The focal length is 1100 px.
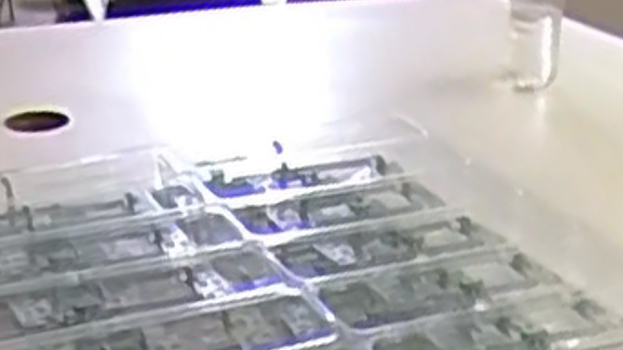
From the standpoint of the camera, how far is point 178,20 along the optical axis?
129.3cm

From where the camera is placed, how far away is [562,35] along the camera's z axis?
1.070 m

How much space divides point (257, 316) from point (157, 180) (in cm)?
20.1

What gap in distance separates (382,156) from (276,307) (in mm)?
204

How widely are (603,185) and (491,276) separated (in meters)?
0.509

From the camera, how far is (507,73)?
1051 millimetres

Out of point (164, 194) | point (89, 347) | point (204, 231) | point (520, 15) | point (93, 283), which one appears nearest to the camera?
point (89, 347)

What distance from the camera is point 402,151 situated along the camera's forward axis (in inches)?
27.22

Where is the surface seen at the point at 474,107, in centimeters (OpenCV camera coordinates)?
(15.9, -6.6, 107.3)

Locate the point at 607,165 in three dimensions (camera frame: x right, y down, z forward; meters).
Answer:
(0.281, -0.009, 1.048)

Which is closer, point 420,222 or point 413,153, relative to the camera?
point 420,222

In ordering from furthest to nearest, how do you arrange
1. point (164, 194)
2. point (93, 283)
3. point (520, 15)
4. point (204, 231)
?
point (520, 15), point (164, 194), point (204, 231), point (93, 283)

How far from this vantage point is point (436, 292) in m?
0.548

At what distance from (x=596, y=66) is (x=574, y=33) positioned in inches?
2.27

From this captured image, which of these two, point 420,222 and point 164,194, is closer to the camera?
point 420,222

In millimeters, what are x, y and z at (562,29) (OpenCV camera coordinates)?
(242, -140, 1061)

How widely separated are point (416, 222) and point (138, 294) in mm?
156

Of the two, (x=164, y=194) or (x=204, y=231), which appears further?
(x=164, y=194)

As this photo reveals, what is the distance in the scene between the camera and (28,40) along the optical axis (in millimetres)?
1218

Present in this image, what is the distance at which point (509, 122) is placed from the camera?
1082 millimetres

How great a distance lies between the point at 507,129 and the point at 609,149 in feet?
0.330

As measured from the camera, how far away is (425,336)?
1.582 ft

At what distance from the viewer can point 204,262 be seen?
21.93 inches
